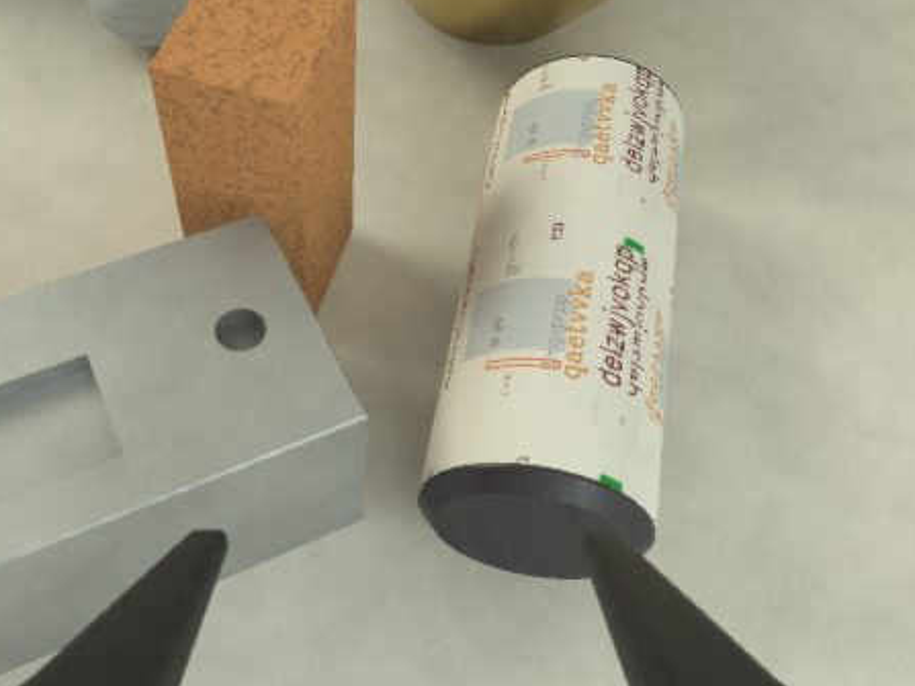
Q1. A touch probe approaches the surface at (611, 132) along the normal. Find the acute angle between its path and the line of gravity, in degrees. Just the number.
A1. 6

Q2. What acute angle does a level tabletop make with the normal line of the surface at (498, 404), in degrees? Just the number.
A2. 59

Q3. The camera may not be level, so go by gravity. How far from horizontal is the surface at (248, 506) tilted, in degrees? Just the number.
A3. 90

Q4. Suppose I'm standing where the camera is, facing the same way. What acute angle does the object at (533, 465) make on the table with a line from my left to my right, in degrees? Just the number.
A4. 80

